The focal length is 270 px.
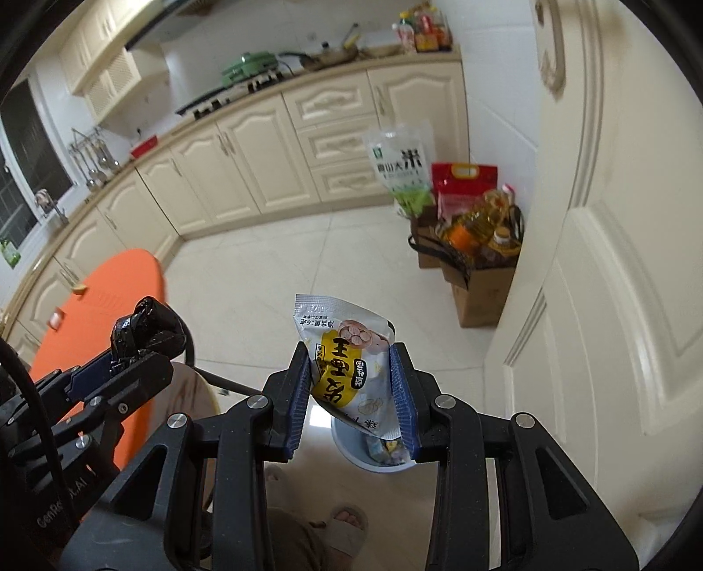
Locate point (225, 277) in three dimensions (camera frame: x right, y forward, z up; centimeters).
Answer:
(-69.8, 144.0, 4.1)

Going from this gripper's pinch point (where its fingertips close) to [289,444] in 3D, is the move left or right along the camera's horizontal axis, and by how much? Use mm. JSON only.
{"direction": "left", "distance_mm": 18}

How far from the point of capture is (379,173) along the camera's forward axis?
1213 millimetres

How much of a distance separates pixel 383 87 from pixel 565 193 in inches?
41.25

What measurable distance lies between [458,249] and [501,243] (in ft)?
0.44

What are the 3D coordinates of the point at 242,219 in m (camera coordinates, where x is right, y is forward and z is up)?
(-0.692, 1.648, 0.423)

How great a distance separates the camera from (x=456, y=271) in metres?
0.78

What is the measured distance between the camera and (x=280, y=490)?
0.61 metres

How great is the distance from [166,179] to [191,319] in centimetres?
97.2

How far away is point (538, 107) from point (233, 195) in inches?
62.72

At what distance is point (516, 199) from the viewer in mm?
660

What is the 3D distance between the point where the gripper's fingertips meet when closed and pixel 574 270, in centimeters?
29.3

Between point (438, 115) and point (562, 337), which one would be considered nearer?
point (562, 337)

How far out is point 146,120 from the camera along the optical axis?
1.51 metres

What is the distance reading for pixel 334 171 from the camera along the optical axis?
132.8cm

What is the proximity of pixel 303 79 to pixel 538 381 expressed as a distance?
4.436 ft

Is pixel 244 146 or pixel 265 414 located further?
pixel 244 146

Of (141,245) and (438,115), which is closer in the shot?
(438,115)

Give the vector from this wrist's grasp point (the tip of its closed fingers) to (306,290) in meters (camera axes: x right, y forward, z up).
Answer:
(-0.190, 1.083, 0.010)

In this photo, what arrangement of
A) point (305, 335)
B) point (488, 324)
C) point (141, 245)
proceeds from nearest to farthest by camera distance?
point (305, 335) → point (488, 324) → point (141, 245)

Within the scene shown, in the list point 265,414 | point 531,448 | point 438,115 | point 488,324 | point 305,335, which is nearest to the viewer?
point 531,448

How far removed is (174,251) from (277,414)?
2165mm

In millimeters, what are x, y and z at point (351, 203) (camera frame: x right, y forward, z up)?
(20, 1474, 455)

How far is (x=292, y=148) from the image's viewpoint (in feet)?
4.10

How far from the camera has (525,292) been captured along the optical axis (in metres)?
0.41

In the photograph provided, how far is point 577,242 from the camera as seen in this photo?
0.23 metres

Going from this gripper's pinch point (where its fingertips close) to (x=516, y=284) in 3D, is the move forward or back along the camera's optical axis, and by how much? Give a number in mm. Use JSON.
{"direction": "forward", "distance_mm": 337}
